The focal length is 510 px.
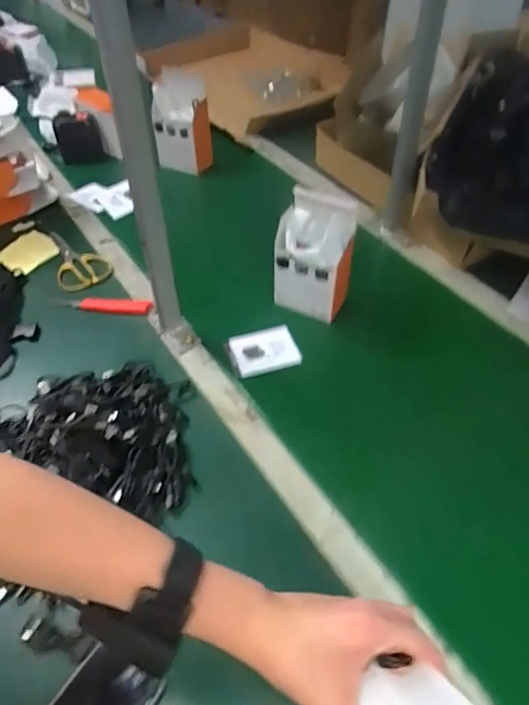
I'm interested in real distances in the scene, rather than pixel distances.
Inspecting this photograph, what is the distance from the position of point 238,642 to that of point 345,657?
0.067 metres

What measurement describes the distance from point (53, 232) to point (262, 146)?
1.849 feet

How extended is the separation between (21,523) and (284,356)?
1.603ft

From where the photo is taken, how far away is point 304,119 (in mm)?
1211

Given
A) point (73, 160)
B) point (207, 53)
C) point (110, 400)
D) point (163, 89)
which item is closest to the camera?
point (110, 400)

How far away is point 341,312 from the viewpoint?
813 millimetres

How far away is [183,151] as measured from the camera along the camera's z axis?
109.1 cm

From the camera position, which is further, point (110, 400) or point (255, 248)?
point (255, 248)

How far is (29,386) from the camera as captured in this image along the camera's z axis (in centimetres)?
69.6

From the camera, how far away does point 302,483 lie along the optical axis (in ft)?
1.962

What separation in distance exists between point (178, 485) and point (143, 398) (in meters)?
0.131

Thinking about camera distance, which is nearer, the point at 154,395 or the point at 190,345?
the point at 154,395

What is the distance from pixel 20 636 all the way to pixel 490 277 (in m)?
0.813

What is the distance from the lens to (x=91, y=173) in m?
1.142

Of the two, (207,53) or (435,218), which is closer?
(435,218)

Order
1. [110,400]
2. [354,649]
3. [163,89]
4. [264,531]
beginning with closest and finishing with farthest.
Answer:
[354,649] < [264,531] < [110,400] < [163,89]

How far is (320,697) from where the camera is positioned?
12.26 inches

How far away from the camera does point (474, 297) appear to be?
0.835m

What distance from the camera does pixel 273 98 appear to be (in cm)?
140.4

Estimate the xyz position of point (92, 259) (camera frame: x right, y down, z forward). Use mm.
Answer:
(-299, -162, 889)

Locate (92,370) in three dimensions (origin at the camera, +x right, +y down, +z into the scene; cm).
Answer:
(-24.0, 2.4, 71.4)

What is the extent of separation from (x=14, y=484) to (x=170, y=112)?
955 millimetres

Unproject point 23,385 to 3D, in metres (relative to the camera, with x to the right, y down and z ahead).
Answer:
(-0.326, 0.045, 0.694)
